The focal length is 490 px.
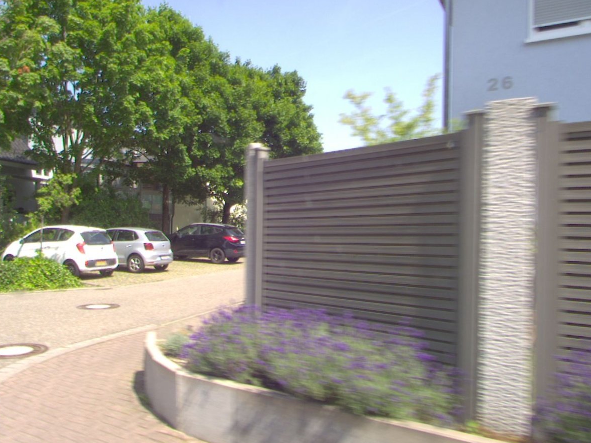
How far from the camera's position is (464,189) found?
313cm

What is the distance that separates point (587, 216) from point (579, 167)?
263 millimetres

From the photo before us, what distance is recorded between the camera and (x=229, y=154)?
22.8 metres

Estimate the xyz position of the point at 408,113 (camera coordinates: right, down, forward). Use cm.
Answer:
(98, -91, 437)

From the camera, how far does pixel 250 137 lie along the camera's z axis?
24600 millimetres

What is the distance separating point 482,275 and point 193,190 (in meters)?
21.6

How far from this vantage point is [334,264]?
12.6 feet

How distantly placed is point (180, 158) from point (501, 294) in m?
20.1

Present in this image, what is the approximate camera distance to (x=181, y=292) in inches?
447

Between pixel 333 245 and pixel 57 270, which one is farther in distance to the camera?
pixel 57 270

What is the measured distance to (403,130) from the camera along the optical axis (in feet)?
13.4

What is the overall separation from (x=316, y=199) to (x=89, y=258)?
1142 centimetres

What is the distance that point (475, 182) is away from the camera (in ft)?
10.0

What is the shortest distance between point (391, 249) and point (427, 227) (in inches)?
11.7

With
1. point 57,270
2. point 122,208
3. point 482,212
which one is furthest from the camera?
point 122,208

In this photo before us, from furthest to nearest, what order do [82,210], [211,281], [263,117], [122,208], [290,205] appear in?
1. [263,117]
2. [122,208]
3. [82,210]
4. [211,281]
5. [290,205]

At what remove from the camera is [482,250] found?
303 centimetres

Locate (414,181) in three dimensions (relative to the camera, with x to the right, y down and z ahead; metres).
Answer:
(0.80, -0.26, 3.37)

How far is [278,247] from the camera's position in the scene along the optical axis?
14.0 ft

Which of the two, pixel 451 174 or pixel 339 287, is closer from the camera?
pixel 451 174

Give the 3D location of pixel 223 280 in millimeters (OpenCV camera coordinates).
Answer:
(-2166, 1677, 14612)

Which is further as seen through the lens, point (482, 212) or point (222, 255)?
point (222, 255)

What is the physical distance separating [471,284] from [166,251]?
48.0 feet
